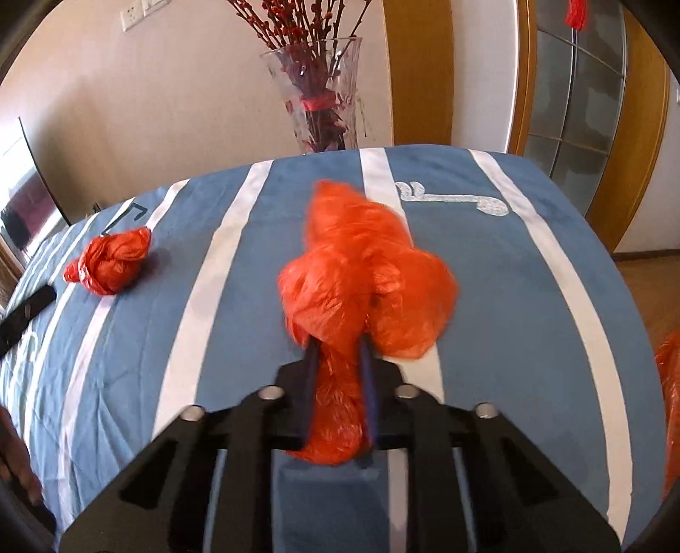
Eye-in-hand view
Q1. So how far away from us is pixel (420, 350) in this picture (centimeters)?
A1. About 12.5 cm.

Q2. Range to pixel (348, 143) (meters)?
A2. About 0.347 m.

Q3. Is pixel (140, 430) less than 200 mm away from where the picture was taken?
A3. Yes.

